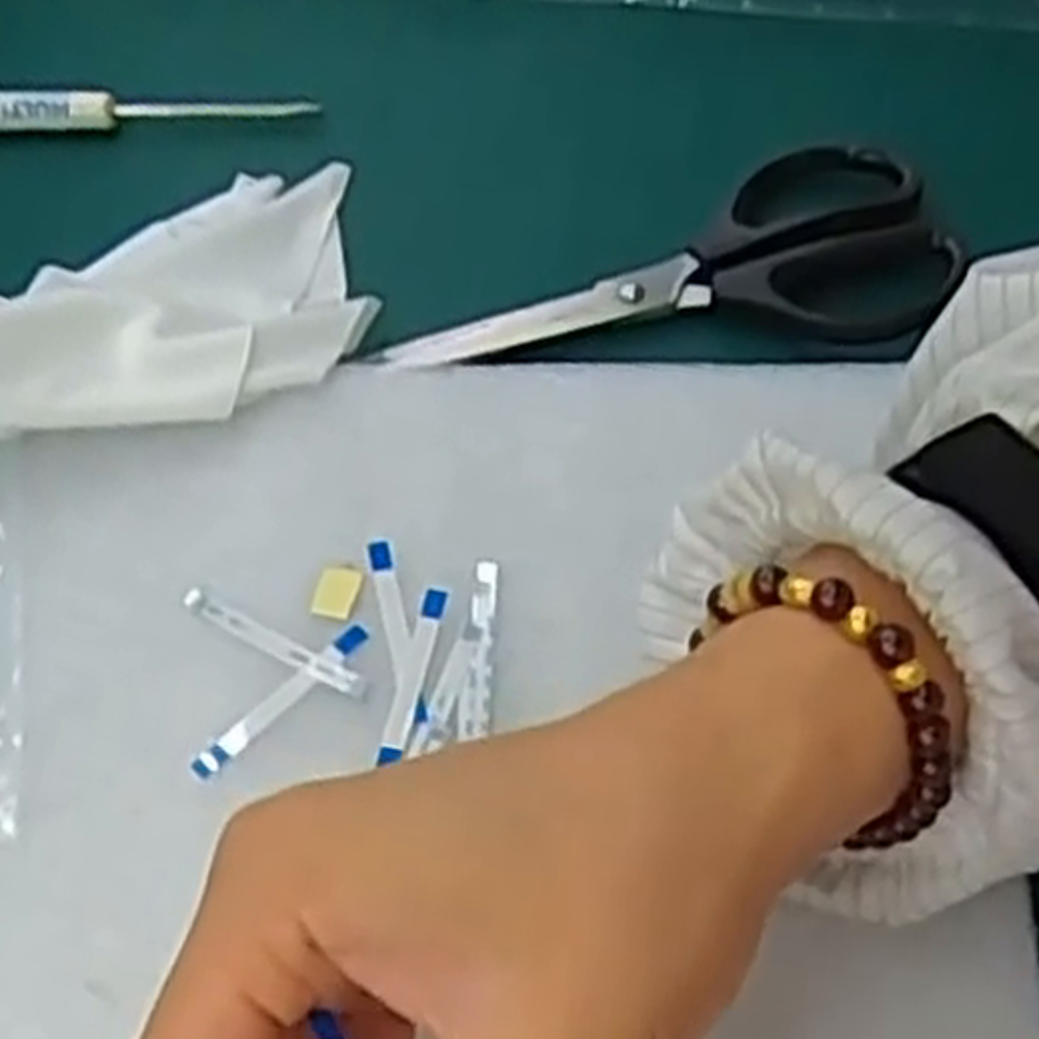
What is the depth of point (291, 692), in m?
0.346
